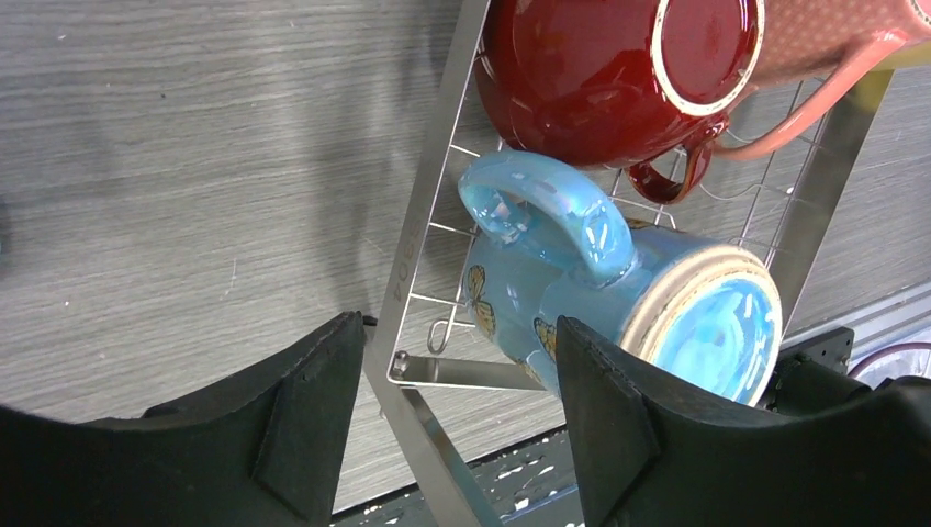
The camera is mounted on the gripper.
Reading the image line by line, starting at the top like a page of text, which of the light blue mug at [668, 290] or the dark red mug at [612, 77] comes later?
the light blue mug
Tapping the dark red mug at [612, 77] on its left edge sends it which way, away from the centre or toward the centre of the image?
away from the centre
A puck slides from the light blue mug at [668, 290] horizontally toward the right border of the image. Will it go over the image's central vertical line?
no
